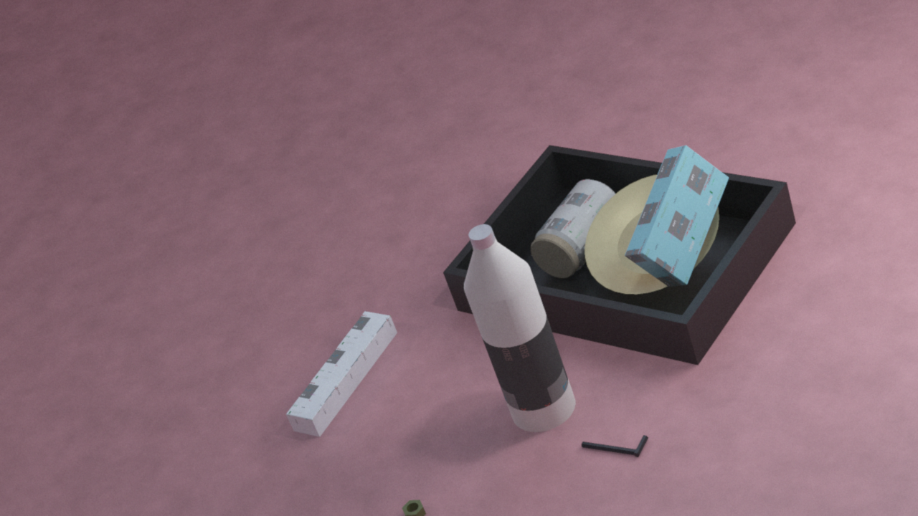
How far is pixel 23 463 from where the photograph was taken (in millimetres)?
2739

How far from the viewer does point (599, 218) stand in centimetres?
268.4

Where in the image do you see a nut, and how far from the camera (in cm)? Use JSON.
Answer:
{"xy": [413, 507], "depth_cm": 243.1}

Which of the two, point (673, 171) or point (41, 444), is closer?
point (673, 171)

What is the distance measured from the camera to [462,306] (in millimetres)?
2707

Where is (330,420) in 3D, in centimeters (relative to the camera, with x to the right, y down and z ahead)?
(-17.8, 22.6, 261.3)

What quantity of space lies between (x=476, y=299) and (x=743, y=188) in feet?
1.66

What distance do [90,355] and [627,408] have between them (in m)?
0.90

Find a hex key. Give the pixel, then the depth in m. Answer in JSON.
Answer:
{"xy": [617, 448], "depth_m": 2.404}

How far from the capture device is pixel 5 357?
295.4cm

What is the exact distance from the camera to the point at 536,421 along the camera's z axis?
2468 mm

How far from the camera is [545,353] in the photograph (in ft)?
7.92

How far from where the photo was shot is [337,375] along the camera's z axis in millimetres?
2633

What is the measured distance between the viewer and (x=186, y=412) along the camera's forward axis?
2.72 metres

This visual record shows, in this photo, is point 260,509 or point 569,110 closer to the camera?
point 260,509

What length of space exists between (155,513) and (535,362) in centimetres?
58.1

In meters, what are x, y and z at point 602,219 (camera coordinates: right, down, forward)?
(0.205, -0.055, 2.683)

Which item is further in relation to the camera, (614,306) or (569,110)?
(569,110)

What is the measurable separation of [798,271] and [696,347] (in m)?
0.21
